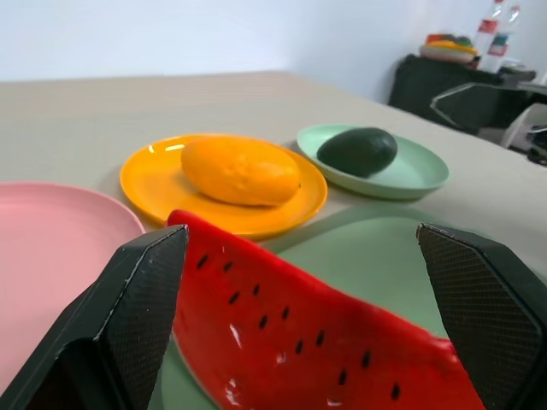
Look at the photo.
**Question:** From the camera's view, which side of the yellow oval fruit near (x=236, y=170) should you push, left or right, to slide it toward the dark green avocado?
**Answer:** left

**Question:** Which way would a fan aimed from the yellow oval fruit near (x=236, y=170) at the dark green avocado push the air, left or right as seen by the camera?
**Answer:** right

